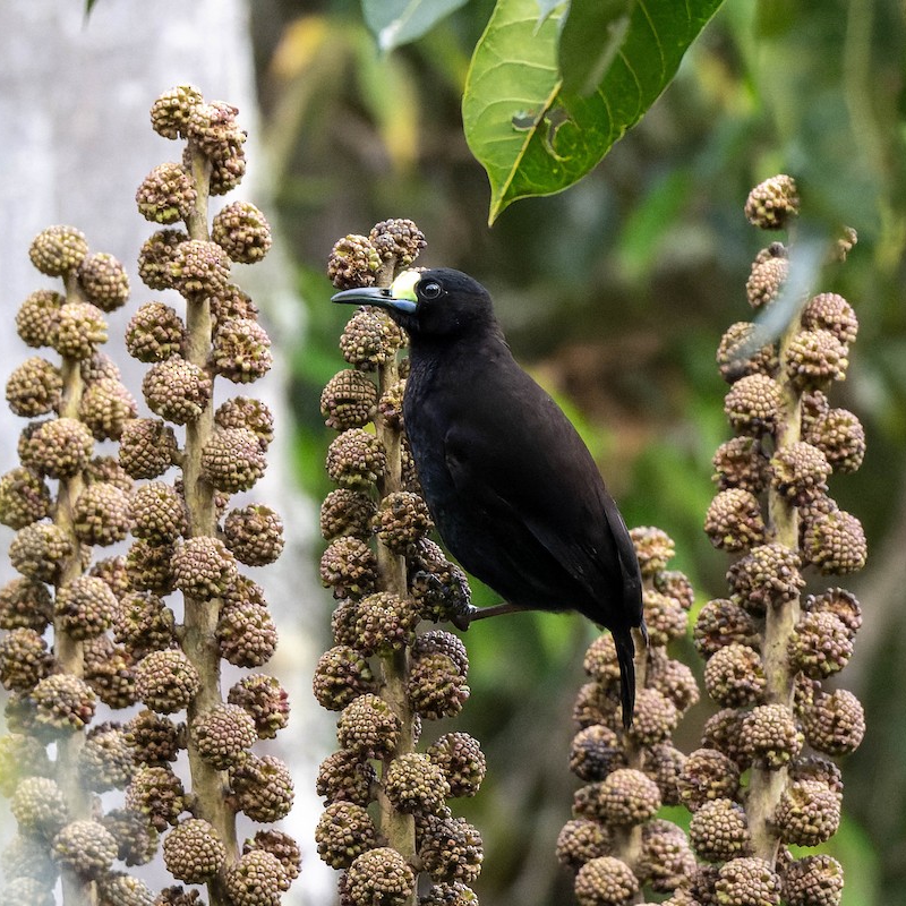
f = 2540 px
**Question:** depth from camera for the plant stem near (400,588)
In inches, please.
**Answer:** 37.2 inches

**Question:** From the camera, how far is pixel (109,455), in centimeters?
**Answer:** 95.9 centimeters

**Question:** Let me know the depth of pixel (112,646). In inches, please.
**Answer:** 36.2 inches

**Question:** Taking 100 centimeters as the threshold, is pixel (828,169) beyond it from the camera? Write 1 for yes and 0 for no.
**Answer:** 0

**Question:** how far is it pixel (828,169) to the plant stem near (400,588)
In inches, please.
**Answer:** 9.2 inches

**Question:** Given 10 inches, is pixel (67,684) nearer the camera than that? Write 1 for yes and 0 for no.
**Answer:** 0

